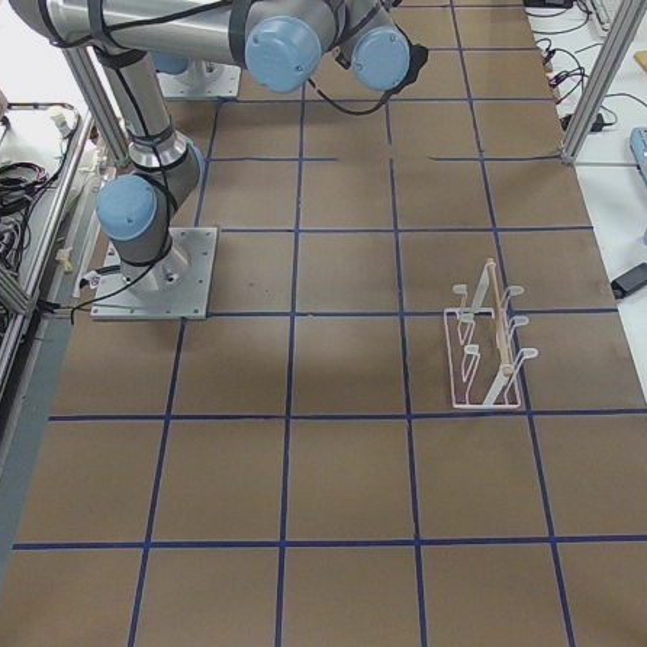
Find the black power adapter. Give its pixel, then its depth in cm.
(625, 283), 128.2 cm
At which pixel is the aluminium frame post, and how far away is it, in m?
(620, 39), 1.125 m
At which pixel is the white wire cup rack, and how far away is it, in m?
(483, 363), 1.115 m
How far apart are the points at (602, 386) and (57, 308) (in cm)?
202.0
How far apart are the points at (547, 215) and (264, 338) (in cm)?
75.5
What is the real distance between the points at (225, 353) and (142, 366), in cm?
17.3
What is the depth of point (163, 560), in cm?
93.3
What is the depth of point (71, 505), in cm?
98.1
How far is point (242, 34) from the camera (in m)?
0.61
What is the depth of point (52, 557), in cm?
93.5
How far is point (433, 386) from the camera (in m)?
1.09
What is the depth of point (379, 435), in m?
1.04
